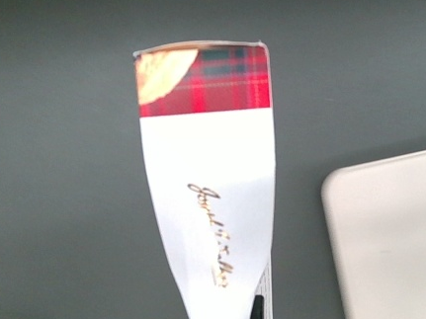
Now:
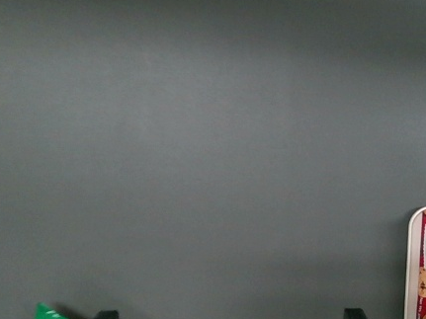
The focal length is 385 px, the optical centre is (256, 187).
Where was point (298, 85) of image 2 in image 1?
hidden
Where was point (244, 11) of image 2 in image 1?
[83, 9]
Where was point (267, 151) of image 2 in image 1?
hidden
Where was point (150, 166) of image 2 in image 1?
[34, 201]
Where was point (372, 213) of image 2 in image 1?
[284, 193]
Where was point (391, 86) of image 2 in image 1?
[267, 46]
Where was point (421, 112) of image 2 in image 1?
[309, 66]
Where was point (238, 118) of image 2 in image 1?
[111, 126]
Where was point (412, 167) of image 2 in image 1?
[315, 130]
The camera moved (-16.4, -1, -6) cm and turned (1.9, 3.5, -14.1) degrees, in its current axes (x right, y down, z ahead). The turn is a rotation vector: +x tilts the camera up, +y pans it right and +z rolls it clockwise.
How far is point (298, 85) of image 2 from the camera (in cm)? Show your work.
Same point in image 1: hidden, so can't triangulate
Depth ≈ 53.0 cm
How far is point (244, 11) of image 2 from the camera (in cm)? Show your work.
Same point in image 1: (83, 9)
Lens distortion: small
With the camera's turn undone = (83, 9) rotated by (-1.9, -3.5, 14.1) degrees = (105, -20)
Parallax in x = 105 - 244 = -139 px
Pixels from centre = 105 - 256 = -151 px
Depth = (focal length · move right - pixels from centre · move ahead) / parallax = (385 · (-16.4) - (-151) · (-6)) / (-139) = (-6314 - 906) / (-139) = -7220 / (-139) = 51.9 cm
